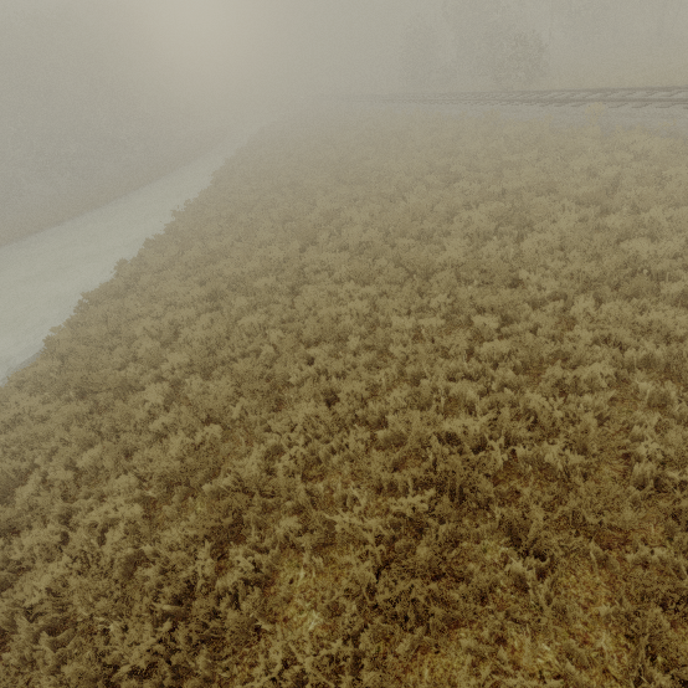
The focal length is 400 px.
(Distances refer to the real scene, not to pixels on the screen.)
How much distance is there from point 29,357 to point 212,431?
966 cm

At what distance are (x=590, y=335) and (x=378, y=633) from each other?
528 cm

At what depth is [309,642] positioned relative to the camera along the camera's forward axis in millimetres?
4144

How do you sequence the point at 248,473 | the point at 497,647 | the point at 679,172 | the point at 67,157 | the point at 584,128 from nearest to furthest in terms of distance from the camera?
1. the point at 497,647
2. the point at 248,473
3. the point at 679,172
4. the point at 584,128
5. the point at 67,157

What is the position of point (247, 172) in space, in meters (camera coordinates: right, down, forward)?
(-6.05, -10.94, 24.98)

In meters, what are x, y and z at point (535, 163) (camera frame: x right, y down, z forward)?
(6.83, -6.44, 13.51)

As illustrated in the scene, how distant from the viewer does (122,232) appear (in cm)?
2439

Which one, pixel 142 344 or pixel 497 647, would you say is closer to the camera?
pixel 497 647

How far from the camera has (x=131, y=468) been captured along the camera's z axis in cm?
715

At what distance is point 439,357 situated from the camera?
6867 millimetres

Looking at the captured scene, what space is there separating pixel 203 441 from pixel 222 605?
322 cm

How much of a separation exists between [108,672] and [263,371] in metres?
4.85

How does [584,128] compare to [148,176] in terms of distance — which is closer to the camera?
[584,128]

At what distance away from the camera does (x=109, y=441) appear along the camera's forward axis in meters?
8.29

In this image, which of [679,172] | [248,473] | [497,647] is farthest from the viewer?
[679,172]

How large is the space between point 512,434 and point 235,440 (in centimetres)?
467

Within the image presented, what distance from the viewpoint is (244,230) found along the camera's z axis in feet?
49.6

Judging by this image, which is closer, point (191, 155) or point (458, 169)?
point (458, 169)

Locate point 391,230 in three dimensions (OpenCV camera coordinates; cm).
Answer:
(148, -349, 1191)

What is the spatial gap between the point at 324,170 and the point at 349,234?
35.4 feet

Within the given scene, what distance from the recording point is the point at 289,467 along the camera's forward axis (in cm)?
598

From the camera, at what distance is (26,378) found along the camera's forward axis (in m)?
10.9

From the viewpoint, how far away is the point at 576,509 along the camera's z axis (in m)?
4.51
